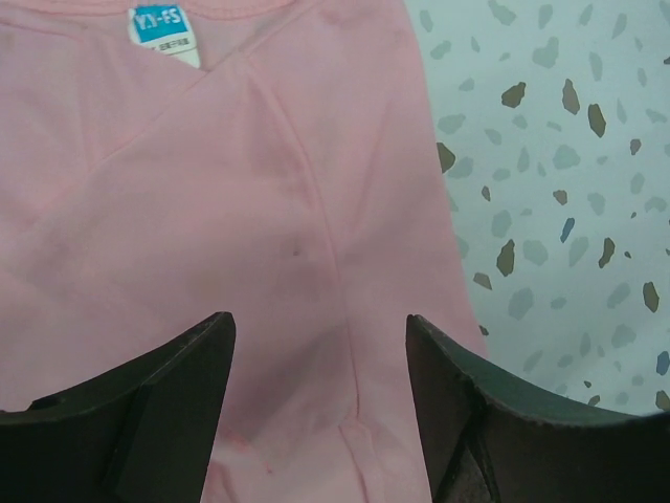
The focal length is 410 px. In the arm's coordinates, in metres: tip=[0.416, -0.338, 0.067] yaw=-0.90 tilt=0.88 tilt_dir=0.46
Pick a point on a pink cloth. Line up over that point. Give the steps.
Pink cloth: at (262, 186)
Where the gripper would land: (296, 306)
Offset right in the picture ≈ -0.017 m
Offset up in the picture ≈ 0.057 m
Picture right, in the arm's axes = (cos(yaw), sin(yaw)) = (cos(-0.90), sin(-0.90)) = (0.622, -0.783)
Picture up, in the arm's axes = (-sin(yaw), cos(yaw)) = (0.783, 0.622)
Move = offset right × picture right + offset up × picture up = -0.017 × (0.622, -0.783) + 0.057 × (0.783, 0.622) = (0.034, 0.049) m
Target = tip + move = (0.416, -0.338) + (0.034, 0.049) = (0.450, -0.289) m
Length of the move = √(0.034² + 0.049²) = 0.060 m
Lined up before the move (within 0.02 m)? 0.060 ≥ 0.02, so no
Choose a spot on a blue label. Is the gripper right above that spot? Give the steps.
Blue label: at (157, 21)
Where the gripper would land: (296, 306)
Offset right in the picture ≈ -0.064 m
Offset up in the picture ≈ 0.127 m
Picture right, in the arm's axes = (cos(yaw), sin(yaw)) = (cos(-0.90), sin(-0.90)) = (0.622, -0.783)
Picture up, in the arm's axes = (-sin(yaw), cos(yaw)) = (0.783, 0.622)
Move = offset right × picture right + offset up × picture up = -0.064 × (0.622, -0.783) + 0.127 × (0.783, 0.622) = (0.060, 0.129) m
Target = tip + move = (0.416, -0.338) + (0.060, 0.129) = (0.476, -0.209) m
Length of the move = √(0.060² + 0.129²) = 0.142 m
Lined up (within 0.02 m)? 0.142 ≥ 0.02, so no
